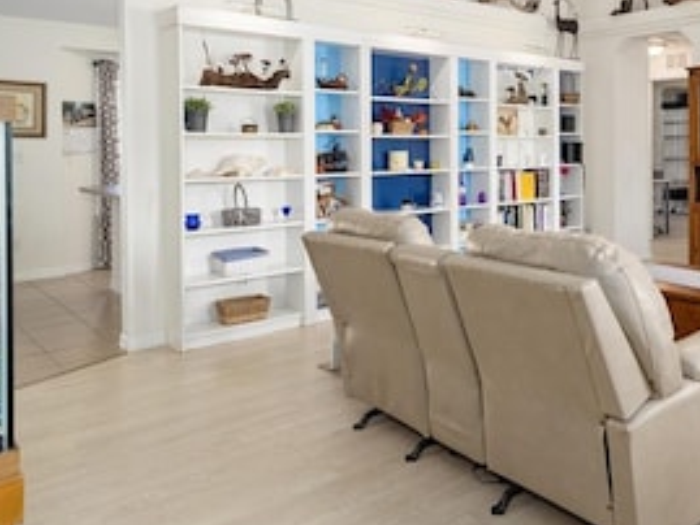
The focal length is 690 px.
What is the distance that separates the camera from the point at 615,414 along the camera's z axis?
1996mm

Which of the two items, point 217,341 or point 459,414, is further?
point 217,341

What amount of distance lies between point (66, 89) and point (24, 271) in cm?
178

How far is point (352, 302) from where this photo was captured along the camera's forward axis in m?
3.22

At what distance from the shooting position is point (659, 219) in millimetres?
9562

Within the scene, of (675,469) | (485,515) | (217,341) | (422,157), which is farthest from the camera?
(422,157)

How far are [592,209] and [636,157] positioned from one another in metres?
0.77

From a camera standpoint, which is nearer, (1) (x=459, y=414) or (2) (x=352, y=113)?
(1) (x=459, y=414)

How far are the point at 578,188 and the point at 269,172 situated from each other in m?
3.70

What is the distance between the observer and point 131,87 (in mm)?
4820

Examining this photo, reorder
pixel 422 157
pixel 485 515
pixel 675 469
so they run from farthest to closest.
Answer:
pixel 422 157
pixel 485 515
pixel 675 469

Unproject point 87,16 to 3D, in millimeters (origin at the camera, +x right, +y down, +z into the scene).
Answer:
(-2394, -2380, 7123)

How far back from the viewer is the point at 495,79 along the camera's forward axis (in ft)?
20.8

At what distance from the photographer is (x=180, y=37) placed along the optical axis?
470 cm

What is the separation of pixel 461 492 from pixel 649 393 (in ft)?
3.18

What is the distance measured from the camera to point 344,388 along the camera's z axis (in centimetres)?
376

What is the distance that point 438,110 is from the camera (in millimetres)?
6178

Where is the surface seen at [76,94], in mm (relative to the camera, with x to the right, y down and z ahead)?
(-2587, -1726, 7589)

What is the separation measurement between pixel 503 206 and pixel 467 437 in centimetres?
424

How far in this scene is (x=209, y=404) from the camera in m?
3.95

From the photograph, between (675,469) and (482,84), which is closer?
(675,469)

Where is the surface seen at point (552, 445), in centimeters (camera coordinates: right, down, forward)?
(68, 60, 231)

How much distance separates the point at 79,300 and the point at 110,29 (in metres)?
2.74
